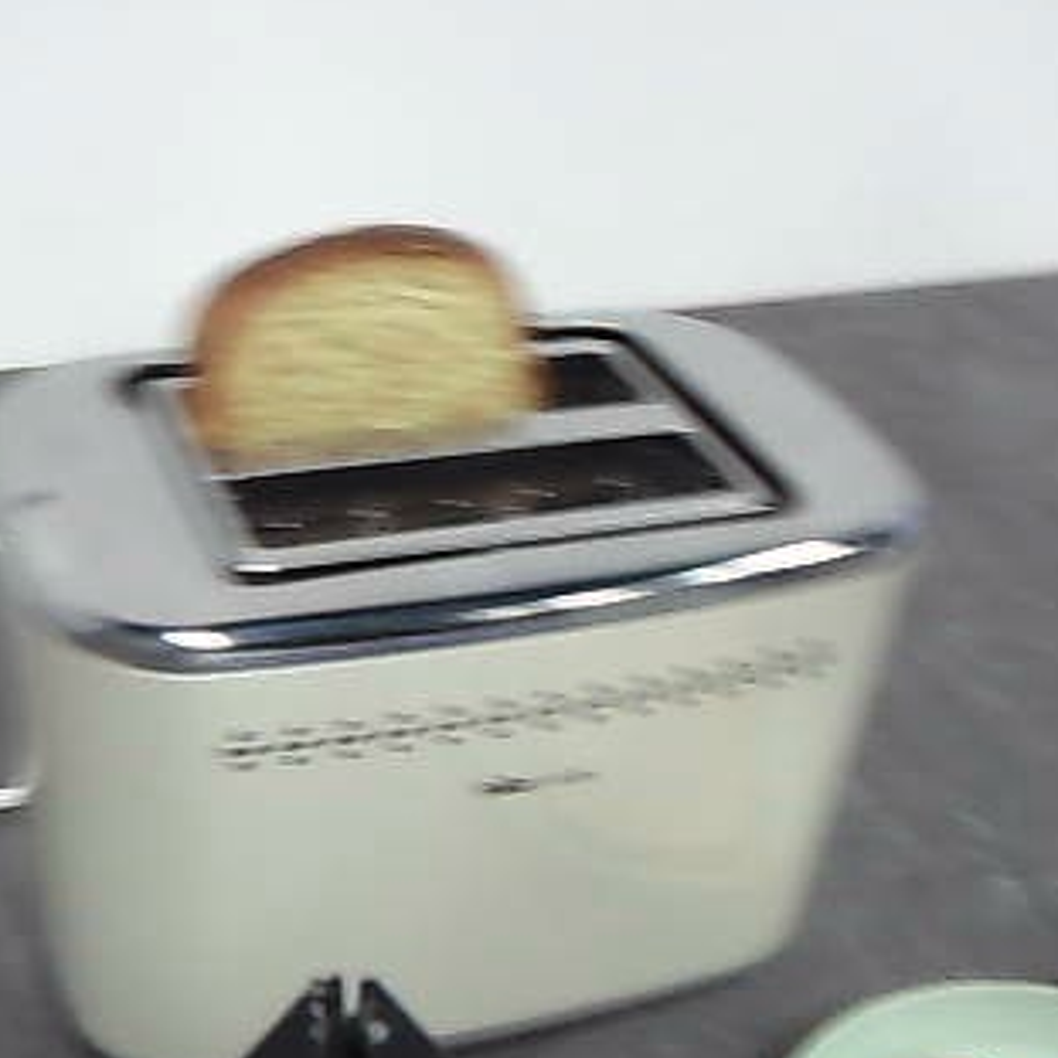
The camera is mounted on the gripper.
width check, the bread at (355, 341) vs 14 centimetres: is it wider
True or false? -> false
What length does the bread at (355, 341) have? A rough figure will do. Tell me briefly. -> Around 9 centimetres long.
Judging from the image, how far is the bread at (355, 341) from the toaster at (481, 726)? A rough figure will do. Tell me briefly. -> About 12 centimetres.
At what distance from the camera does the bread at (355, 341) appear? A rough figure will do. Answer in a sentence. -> Its depth is about 43 centimetres.
